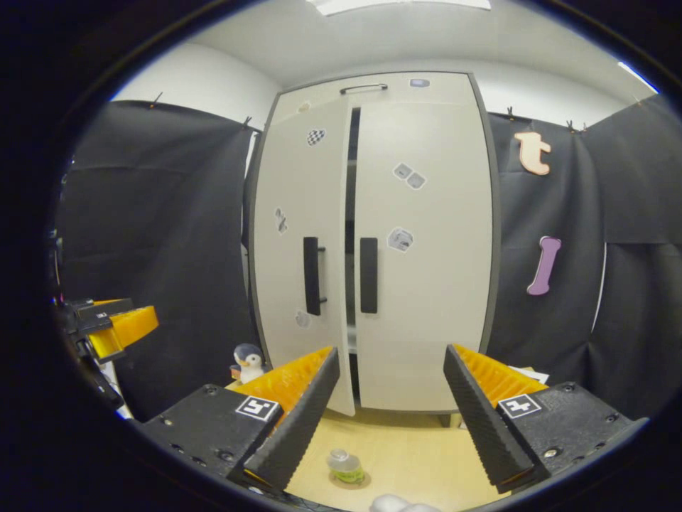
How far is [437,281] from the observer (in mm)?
359

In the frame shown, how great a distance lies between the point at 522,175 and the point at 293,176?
0.921 metres

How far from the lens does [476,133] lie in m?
0.315

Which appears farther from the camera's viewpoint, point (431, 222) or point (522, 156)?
point (522, 156)

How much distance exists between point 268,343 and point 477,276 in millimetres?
463

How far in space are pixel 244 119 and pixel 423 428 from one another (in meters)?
1.727

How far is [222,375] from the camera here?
983 mm

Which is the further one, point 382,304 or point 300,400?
point 382,304

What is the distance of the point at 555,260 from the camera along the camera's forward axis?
0.643m

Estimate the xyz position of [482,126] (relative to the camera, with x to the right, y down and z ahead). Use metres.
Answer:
(0.259, -0.295, 0.312)

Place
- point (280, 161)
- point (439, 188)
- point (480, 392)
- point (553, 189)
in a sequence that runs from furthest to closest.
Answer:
point (553, 189), point (280, 161), point (439, 188), point (480, 392)

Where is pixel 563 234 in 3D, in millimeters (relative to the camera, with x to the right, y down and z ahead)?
(933, -119, 615)

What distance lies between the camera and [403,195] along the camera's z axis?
0.364 m

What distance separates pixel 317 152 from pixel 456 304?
402mm

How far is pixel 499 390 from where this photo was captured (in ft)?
0.226

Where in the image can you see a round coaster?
[349,481]

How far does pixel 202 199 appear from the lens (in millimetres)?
922

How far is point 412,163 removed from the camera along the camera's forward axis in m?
0.356
